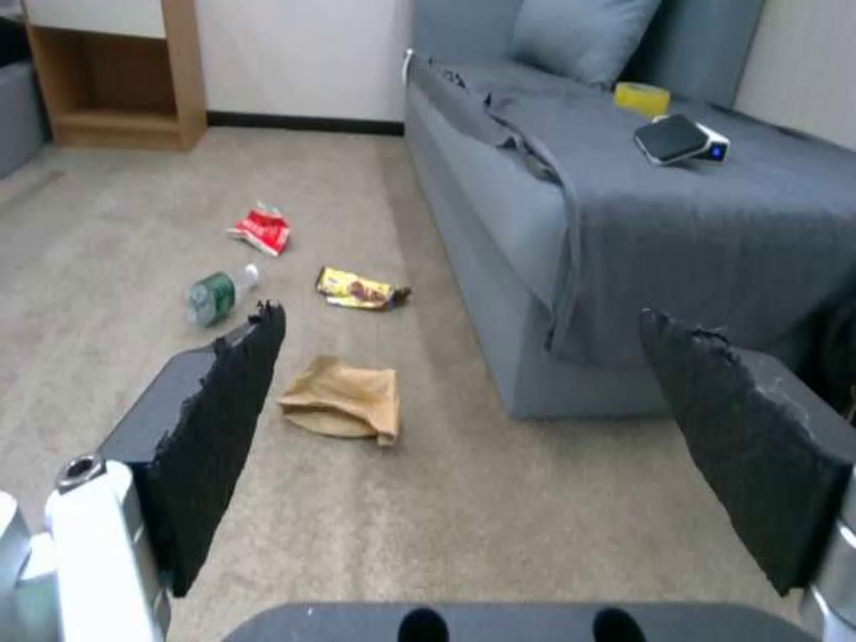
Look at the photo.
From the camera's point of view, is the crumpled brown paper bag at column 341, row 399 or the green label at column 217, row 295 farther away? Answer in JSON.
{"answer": "green label"}

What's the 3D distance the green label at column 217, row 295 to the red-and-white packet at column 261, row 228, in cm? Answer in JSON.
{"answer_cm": 33.7}

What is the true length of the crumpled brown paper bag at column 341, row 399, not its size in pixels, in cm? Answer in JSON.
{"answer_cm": 17.7}

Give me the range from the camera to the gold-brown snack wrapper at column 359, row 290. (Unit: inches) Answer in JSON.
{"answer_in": 36.6}

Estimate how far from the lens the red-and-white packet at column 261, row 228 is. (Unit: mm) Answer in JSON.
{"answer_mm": 1098}

